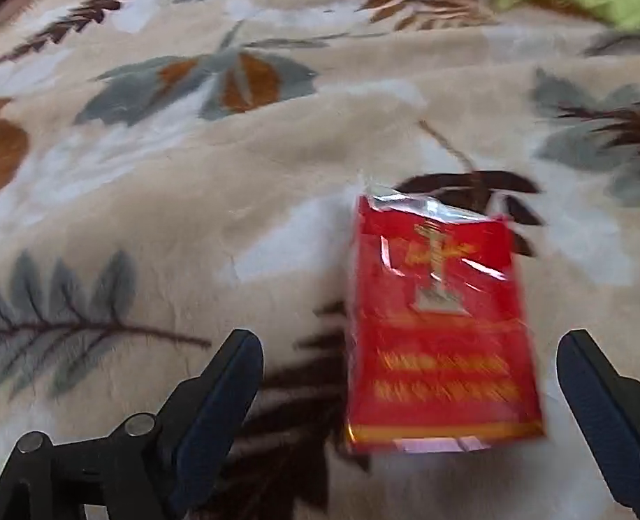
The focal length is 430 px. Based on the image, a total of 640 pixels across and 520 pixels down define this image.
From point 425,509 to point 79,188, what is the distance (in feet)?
0.587

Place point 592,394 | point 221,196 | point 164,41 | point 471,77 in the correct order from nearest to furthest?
point 592,394
point 221,196
point 471,77
point 164,41

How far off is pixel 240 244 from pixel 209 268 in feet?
0.046

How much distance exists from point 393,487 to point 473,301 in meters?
0.060

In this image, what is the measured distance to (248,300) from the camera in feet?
0.470

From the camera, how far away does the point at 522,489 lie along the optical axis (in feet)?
0.349

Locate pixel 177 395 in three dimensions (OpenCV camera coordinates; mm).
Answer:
(-32, 30, 89)

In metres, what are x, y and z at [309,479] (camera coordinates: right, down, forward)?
(-0.006, 0.063, 0.112)

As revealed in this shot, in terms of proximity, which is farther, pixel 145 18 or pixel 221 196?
pixel 145 18

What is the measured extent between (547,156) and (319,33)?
0.159m

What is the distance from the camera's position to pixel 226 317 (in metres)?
0.140

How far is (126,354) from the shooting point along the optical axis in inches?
5.22

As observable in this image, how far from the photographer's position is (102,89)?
0.665 ft

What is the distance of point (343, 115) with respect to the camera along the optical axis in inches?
7.21

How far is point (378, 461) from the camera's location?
115mm

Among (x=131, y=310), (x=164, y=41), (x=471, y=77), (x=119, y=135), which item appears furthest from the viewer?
(x=164, y=41)

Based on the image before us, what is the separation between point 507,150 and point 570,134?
0.048 metres

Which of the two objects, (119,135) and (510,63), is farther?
(510,63)

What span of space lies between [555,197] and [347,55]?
136 mm

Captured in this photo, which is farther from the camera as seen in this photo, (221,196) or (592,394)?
(221,196)

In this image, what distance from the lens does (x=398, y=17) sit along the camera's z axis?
26.0 centimetres

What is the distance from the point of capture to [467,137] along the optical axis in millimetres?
187

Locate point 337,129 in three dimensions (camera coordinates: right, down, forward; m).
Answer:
(0.007, -0.056, 0.180)
